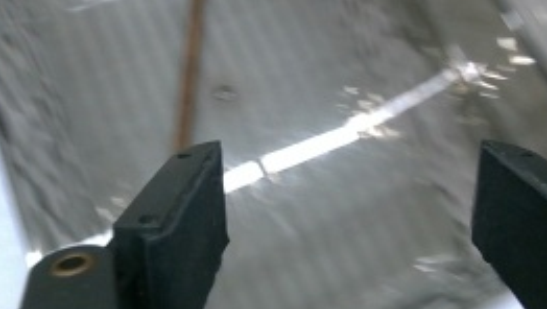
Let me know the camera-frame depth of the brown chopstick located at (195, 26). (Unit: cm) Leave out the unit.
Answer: 24.4
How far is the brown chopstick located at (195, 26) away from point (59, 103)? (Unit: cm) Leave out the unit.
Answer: 7.7
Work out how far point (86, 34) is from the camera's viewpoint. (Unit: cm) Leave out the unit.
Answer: 24.3
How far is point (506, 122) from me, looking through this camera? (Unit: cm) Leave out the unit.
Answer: 23.1
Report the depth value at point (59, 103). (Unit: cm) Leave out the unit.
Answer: 23.1
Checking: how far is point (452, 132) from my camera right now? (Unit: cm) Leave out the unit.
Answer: 23.0
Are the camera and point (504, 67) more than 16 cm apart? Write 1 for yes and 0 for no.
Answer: 1
